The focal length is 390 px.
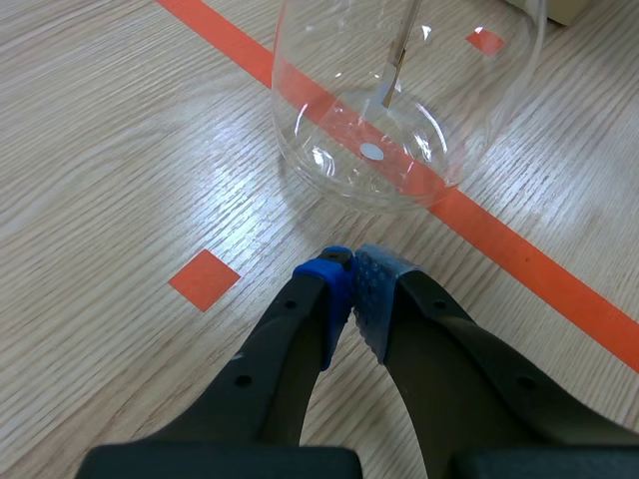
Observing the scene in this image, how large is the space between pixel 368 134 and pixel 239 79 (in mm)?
74

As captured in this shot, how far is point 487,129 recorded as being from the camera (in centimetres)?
20.4

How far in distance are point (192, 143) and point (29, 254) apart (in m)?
0.081

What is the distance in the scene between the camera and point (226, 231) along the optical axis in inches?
6.52

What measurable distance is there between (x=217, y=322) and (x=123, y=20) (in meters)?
0.184

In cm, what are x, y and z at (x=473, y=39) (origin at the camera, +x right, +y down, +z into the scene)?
(9.2, -12.6, 23.5)

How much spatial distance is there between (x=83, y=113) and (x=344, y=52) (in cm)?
13.9

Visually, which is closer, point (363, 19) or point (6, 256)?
point (6, 256)

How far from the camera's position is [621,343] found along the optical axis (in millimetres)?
158

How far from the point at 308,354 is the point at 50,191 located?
0.452 ft

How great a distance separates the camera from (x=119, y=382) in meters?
0.137

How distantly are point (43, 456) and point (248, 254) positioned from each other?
0.312 feet

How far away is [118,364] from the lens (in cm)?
13.9

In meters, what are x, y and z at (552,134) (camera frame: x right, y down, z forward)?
(0.122, -0.060, 0.206)

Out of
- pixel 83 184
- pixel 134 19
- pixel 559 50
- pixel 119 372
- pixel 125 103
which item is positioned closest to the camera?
pixel 119 372

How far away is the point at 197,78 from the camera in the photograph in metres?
0.202

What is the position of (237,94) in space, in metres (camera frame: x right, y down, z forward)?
(-0.043, -0.078, 0.199)

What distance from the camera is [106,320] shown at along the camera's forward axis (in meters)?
0.146

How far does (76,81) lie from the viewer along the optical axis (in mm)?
194

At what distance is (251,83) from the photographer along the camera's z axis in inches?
8.01

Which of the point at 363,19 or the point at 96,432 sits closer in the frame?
the point at 96,432

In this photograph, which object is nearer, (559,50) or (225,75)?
(225,75)

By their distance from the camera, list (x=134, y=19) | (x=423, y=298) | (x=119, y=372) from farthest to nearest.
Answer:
(x=134, y=19), (x=119, y=372), (x=423, y=298)
